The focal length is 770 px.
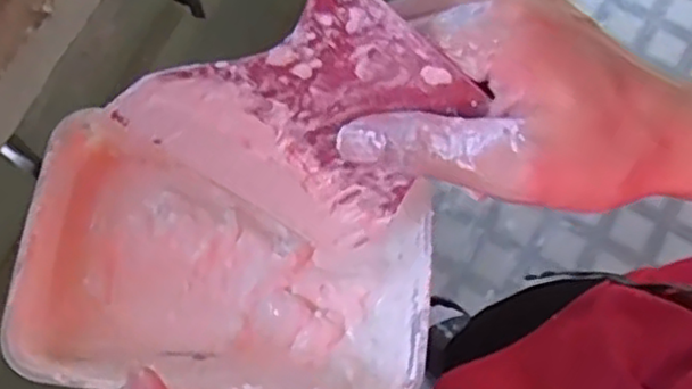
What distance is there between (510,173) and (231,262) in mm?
152

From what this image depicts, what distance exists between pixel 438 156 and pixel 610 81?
6.2cm

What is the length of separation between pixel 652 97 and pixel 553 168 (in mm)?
48

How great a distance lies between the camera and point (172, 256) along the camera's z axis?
347 millimetres

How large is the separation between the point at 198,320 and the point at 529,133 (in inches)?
6.96

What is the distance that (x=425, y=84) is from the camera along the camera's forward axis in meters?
0.26

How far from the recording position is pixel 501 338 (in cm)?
131.8

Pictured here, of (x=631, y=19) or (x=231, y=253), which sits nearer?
(x=231, y=253)

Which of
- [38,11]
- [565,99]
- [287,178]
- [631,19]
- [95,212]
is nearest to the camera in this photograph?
[565,99]

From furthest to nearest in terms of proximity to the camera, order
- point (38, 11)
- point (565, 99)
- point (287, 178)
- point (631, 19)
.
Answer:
point (631, 19), point (38, 11), point (287, 178), point (565, 99)

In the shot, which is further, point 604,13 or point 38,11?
point 604,13

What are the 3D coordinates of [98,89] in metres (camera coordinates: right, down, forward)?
(-0.284, -0.121, 0.883)

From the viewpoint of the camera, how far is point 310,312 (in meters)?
0.35

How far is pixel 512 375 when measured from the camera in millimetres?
487

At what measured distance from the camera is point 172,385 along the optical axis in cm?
34.3

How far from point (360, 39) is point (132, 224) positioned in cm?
15.6

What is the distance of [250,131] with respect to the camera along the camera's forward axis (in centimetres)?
27.6

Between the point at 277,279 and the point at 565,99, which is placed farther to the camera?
the point at 277,279

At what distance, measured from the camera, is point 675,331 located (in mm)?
422

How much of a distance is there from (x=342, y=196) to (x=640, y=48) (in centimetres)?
145.5

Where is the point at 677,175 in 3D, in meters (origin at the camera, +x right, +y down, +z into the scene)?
(0.118, -0.007, 0.275)

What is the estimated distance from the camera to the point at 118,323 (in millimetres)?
338

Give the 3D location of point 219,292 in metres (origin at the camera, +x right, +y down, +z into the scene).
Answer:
(-0.058, 0.045, 0.350)
